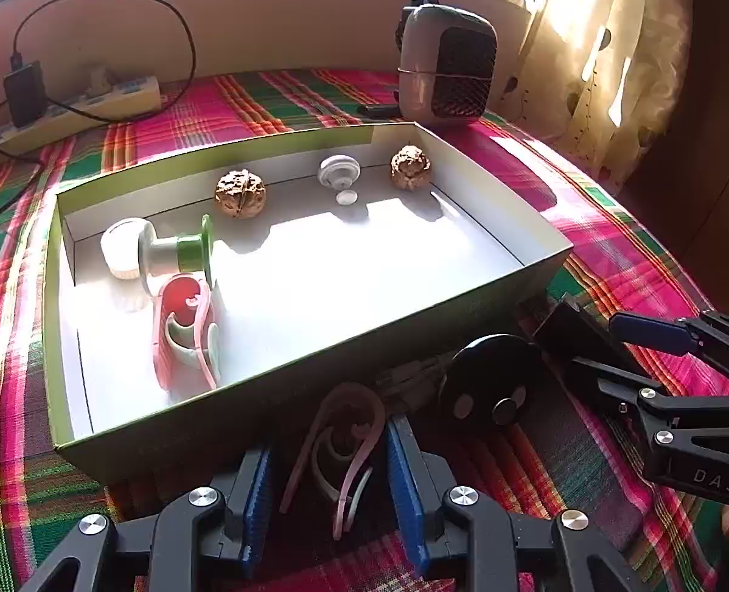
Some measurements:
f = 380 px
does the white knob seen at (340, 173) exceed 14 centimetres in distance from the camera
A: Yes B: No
A
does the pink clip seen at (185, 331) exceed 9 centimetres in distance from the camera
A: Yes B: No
A
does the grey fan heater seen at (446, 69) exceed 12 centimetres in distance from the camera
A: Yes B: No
A
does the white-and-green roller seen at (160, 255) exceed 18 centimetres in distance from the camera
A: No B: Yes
A
